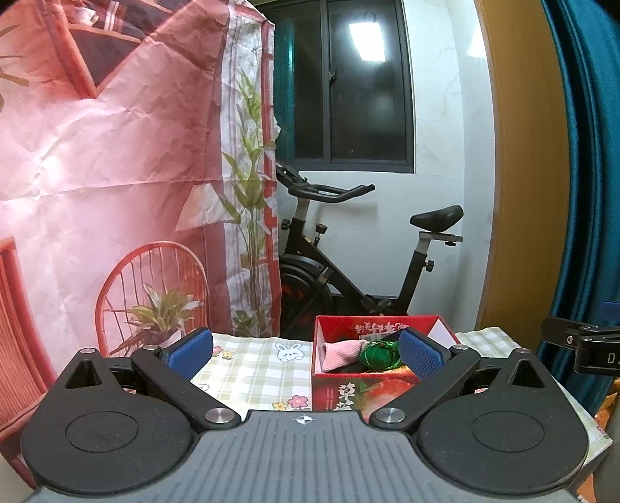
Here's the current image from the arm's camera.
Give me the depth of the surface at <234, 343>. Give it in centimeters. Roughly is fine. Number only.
79
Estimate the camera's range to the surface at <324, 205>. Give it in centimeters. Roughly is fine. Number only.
161
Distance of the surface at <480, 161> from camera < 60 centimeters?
No.
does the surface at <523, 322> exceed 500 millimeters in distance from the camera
Yes.
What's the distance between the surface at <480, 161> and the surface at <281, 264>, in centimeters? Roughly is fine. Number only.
108
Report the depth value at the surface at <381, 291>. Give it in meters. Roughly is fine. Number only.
1.61
